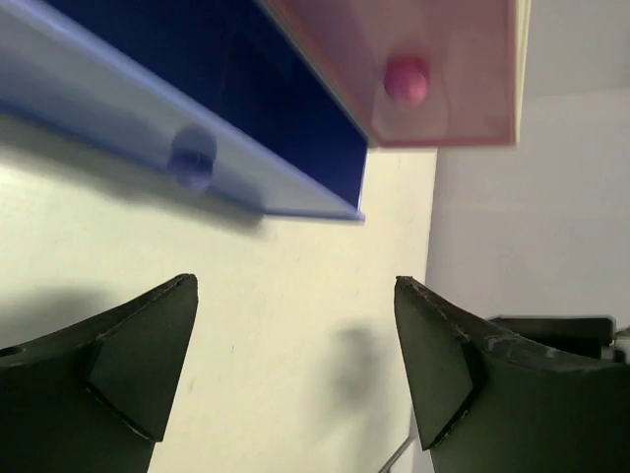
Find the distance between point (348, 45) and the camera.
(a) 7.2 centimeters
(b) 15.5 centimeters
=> b
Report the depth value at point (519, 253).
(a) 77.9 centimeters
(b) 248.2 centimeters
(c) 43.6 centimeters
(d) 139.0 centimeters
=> a
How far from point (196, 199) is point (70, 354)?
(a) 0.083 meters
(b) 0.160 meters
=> b
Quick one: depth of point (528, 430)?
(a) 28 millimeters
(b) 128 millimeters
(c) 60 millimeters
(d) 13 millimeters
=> c
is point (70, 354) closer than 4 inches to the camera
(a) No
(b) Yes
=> b
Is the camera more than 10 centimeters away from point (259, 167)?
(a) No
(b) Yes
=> b
